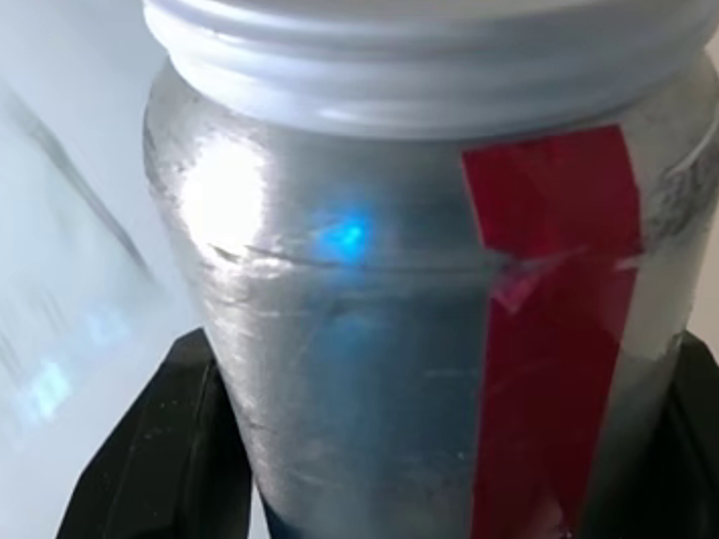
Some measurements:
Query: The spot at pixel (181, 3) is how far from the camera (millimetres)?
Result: about 64 millimetres
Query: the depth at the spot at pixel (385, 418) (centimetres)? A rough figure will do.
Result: about 7 centimetres
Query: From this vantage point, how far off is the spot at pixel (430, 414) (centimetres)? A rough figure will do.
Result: about 7 centimetres
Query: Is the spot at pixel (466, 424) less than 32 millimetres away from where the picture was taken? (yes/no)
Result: no
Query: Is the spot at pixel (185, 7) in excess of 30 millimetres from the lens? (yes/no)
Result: yes
